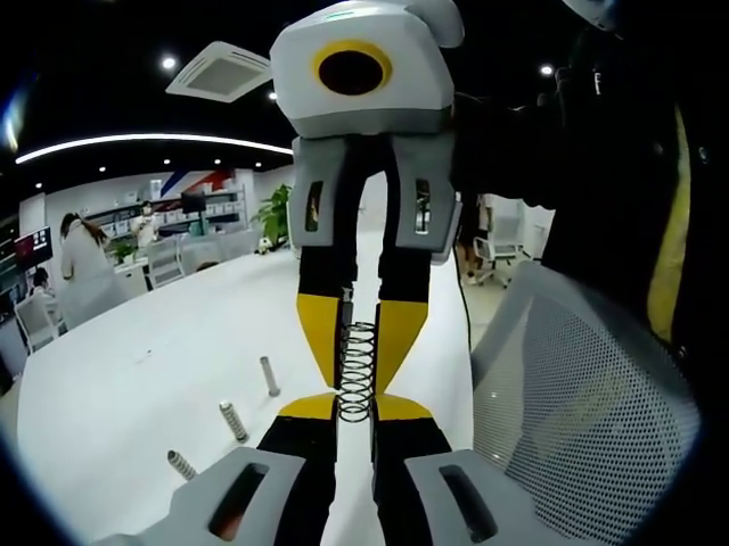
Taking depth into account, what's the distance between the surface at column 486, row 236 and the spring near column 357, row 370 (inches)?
Approx. 121.2 inches

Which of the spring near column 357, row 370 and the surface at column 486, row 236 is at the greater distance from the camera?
The surface at column 486, row 236

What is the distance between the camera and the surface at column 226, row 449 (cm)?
Approx. 18.7 centimetres

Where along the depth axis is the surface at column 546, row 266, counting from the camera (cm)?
Approx. 24.1 centimetres

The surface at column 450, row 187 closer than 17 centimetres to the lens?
Yes

